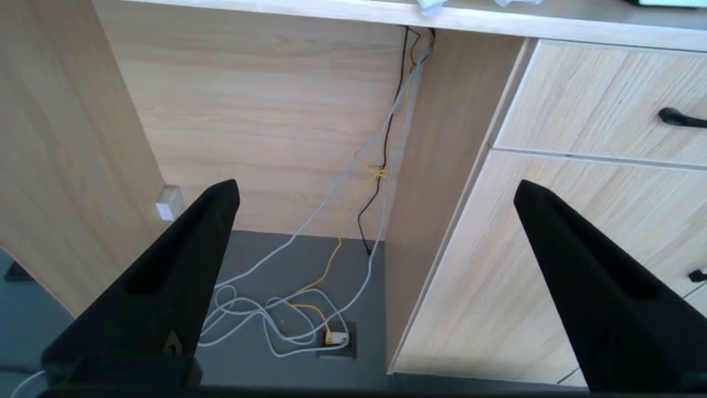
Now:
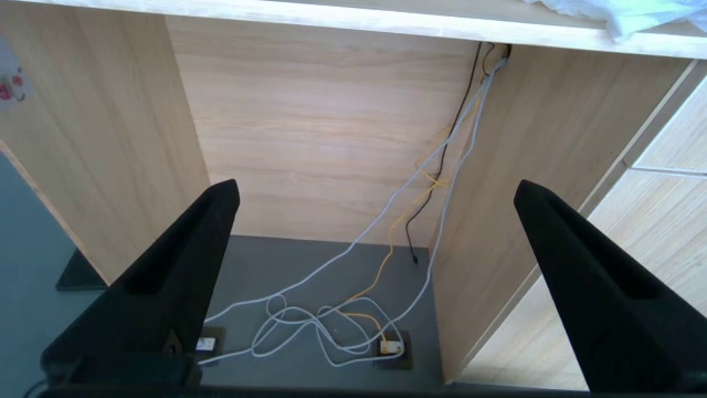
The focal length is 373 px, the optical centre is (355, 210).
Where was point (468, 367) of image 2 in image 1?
[401, 357]
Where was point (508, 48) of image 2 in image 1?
[433, 37]
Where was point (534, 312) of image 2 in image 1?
[446, 301]
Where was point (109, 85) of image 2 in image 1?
[20, 70]
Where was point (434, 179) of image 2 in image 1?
[376, 170]
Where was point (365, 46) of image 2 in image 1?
[295, 36]
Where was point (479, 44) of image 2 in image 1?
[406, 33]
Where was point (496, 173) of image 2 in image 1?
[421, 162]
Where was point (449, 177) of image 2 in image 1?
[388, 168]
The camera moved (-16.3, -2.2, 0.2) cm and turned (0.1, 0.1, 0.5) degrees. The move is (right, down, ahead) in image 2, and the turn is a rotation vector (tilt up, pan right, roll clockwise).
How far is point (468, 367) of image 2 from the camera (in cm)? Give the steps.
Same point in image 1: (401, 357)
Lens distortion: small
Corrected for the turn = (401, 357) rotated by (-0.1, -0.1, -0.5) degrees = (402, 357)
Shift in x = 402 − 468 = -66 px
Pixels from centre = 402 − 355 = 47 px
Depth = (focal length × move right − pixels from centre × move ahead) ÷ shift = (373 × (-16.3) − 47 × 0.2) ÷ (-66) = (-6079.9 − 9.4) ÷ (-66) = -6089.3 ÷ (-66) = 92.3 cm
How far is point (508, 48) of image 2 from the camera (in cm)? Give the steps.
Same point in image 1: (433, 37)
Lens distortion: small
Corrected for the turn = (433, 37) rotated by (-0.1, -0.1, -0.5) degrees = (431, 37)
Shift in x = 431 − 508 = -77 px
Pixels from centre = 431 − 355 = 76 px
Depth = (focal length × move right − pixels from centre × move ahead) ÷ shift = (373 × (-16.3) − 76 × 0.2) ÷ (-77) = (-6079.9 − 15.2) ÷ (-77) = -6095.1 ÷ (-77) = 79.2 cm
